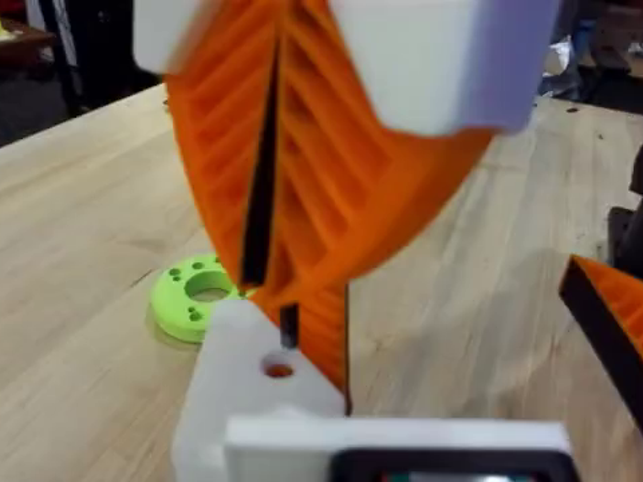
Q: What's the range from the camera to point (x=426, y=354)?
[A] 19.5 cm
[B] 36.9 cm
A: [B]
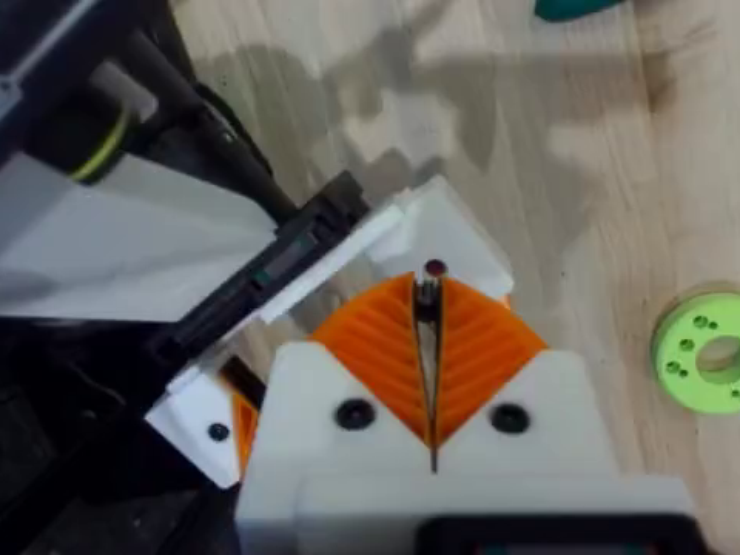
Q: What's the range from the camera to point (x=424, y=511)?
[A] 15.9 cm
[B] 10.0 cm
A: [B]
